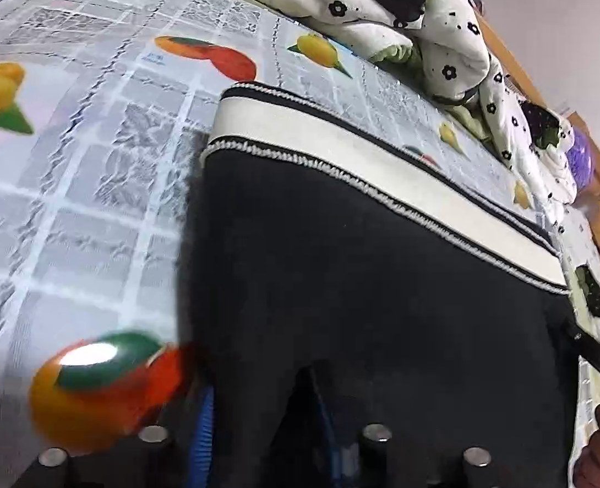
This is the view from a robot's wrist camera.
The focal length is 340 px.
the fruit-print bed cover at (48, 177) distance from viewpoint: 0.113 metres
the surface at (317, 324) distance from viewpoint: 0.122 metres
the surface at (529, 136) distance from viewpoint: 0.895 metres
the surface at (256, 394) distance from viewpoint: 0.099 metres
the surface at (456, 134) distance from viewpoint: 0.491 metres
